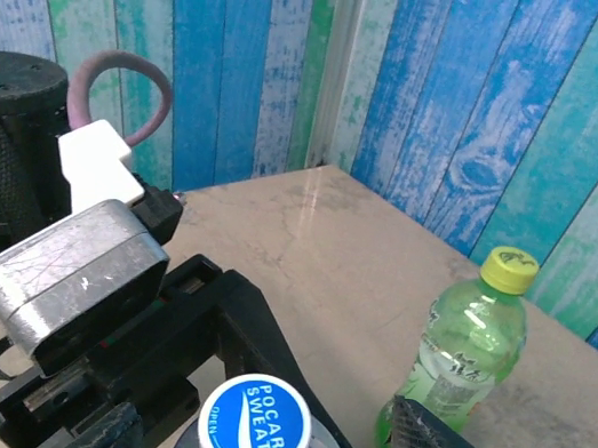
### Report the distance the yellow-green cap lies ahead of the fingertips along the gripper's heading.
17.4 centimeters

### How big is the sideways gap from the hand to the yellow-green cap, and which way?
right: 14.9 centimeters

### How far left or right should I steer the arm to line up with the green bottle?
right: 13.7 centimeters

